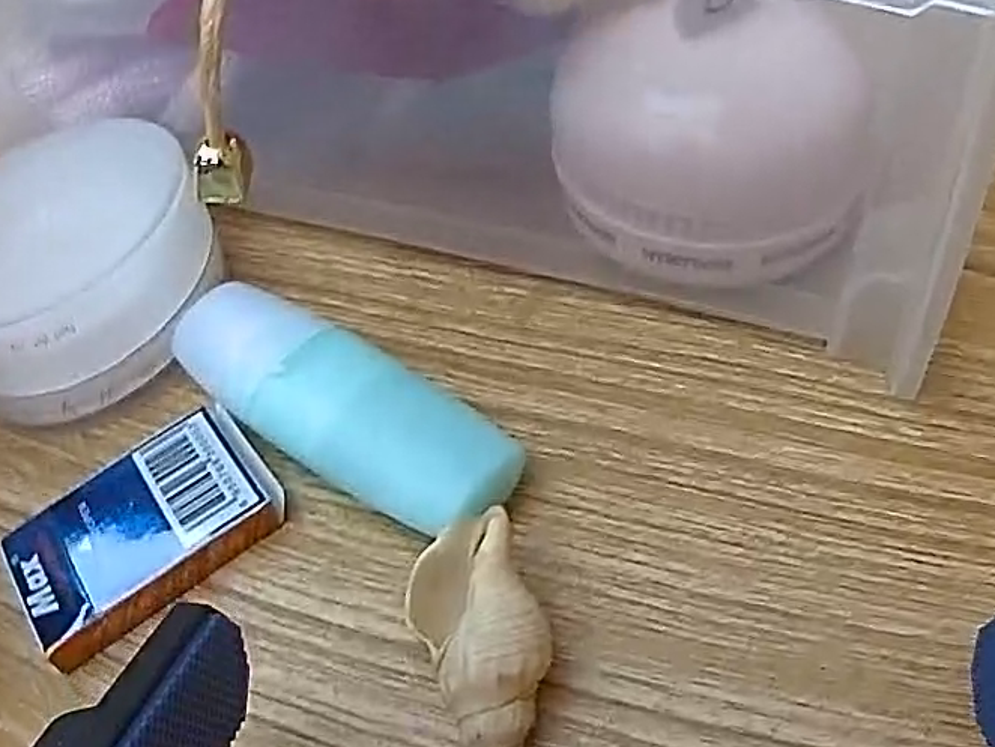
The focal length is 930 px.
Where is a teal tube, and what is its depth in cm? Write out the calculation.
Position in the image: (367, 421)
Edges: (304, 470), (381, 349)
Size in the image = √((381 − 304)² + (470 − 349)²) = 143 px
Actual size ≈ 2.4 cm
Depth = focal length × actual size / size in the image = 930 × 2.4 / 143 = 15.6 cm
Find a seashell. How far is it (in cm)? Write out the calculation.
Position in the image: (487, 647)
Edges: (434, 681), (552, 637)
Size in the image = √((552 − 434)² + (681 − 637)²) = 126 px
Actual size ≈ 1.7 cm
Depth = focal length × actual size / size in the image = 930 × 1.7 / 126 = 12.5 cm
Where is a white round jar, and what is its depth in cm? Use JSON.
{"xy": [66, 271], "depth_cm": 14.8}
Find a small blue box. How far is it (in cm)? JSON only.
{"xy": [142, 534], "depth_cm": 13.8}
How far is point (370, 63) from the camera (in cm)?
14.9
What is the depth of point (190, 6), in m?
0.15
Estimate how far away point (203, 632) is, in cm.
9.9
